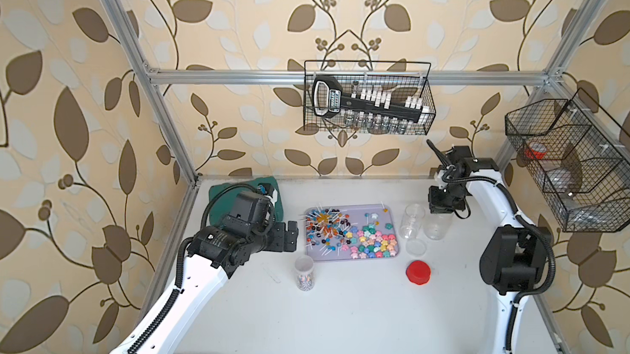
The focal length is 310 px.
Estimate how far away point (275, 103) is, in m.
1.013
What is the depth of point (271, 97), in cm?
99.6
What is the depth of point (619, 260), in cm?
73.2
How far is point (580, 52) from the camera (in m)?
0.854
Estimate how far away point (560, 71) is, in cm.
89.5
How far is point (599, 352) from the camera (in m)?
0.779
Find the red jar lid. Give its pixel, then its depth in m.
(417, 271), 0.960 m
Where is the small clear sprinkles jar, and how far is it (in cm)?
(304, 265), 88.1 cm
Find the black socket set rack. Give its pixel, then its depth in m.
(366, 110), 0.876 m
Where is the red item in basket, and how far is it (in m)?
(536, 151), 0.822 m
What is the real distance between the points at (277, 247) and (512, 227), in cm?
45.9
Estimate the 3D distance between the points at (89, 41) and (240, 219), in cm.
61.1
